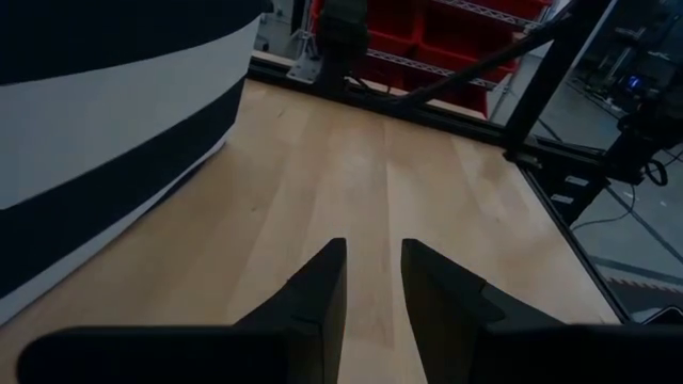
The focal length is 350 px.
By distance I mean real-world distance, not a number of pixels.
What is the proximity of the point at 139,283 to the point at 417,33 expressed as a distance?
2004 mm

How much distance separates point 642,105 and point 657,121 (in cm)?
4.0

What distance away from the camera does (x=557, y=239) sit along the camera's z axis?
45.4 cm

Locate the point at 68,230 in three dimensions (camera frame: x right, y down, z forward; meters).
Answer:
(-0.175, 0.023, 0.217)

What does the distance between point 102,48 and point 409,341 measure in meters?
0.279

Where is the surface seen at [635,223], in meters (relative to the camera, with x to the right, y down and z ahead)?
(2.015, 0.194, 2.363)

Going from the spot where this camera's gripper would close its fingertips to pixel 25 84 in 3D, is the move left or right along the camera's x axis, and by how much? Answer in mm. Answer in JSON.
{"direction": "left", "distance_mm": 147}

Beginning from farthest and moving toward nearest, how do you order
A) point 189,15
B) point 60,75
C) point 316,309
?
point 189,15
point 60,75
point 316,309

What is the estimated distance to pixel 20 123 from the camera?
0.503 feet

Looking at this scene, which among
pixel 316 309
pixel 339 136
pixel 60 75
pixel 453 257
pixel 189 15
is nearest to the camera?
pixel 316 309

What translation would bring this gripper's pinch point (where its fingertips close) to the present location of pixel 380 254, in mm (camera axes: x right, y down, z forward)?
(26, 40, 239)

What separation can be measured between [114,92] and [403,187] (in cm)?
34.5

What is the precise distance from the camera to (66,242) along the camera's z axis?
0.221 meters

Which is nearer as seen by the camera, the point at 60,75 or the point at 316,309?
the point at 316,309

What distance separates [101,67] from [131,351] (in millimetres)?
196

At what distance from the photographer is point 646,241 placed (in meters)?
2.189

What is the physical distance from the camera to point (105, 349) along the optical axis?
35mm

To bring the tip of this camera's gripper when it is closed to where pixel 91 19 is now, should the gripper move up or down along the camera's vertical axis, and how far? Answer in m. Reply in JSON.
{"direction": "up", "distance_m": 0.102}

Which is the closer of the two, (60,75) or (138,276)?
(60,75)

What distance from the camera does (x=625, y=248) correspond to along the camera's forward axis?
2063 mm

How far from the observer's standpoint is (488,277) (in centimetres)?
36.1

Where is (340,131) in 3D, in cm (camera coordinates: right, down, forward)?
(-0.5, -10.2, 55.2)

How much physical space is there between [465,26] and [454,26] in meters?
0.064

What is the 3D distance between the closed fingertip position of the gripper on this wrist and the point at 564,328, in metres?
0.071

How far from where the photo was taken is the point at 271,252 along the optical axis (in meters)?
0.315

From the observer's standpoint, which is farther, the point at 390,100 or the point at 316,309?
the point at 390,100

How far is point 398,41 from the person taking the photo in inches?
73.54
